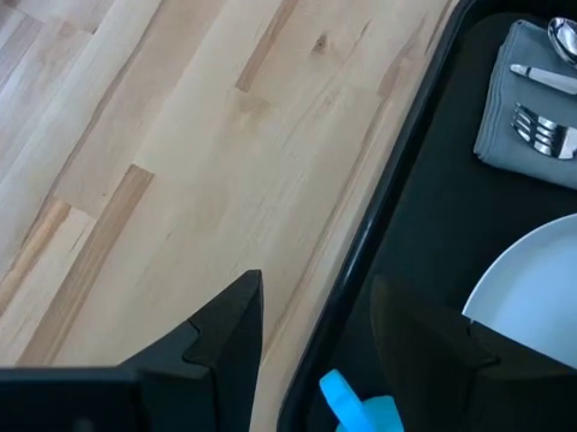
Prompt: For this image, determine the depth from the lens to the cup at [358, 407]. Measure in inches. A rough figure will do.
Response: 8 inches

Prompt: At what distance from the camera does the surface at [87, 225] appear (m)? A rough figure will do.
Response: 0.31 metres

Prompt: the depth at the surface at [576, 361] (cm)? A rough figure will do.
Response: 29 centimetres

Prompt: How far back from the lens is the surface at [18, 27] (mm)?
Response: 336 millimetres

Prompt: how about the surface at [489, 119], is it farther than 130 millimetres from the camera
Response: Yep

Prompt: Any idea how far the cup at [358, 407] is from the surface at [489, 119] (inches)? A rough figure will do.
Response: 10 inches

